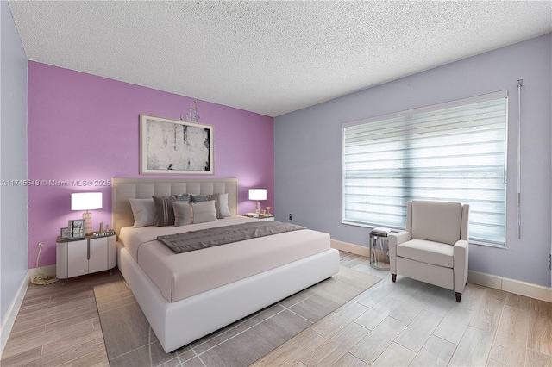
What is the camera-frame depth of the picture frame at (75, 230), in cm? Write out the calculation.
Opposite edges: (76, 219), (76, 238)
Real size parallel to the image plane: about 24.1 cm
Size in the image = 238 - 219 = 19 px
Focal length: about 240 px
Distance from the camera = focal length * real size / size in the image = 240 * 24.1 / 19 = 304.4 cm
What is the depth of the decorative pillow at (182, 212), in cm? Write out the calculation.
Opposite edges: (182, 202), (182, 225)
Real size parallel to the image plane: about 33.5 cm
Size in the image = 225 - 202 = 23 px
Distance from the camera = focal length * real size / size in the image = 240 * 33.5 / 23 = 349.6 cm
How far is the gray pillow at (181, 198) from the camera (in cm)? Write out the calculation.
Opposite edges: (172, 198), (190, 198)
Real size parallel to the image plane: about 28.6 cm
Size in the image = 190 - 172 = 18 px
Distance from the camera = focal length * real size / size in the image = 240 * 28.6 / 18 = 381.3 cm
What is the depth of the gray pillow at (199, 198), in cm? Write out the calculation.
Opposite edges: (190, 198), (208, 198)
Real size parallel to the image plane: about 30.2 cm
Size in the image = 208 - 190 = 18 px
Distance from the camera = focal length * real size / size in the image = 240 * 30.2 / 18 = 402.7 cm
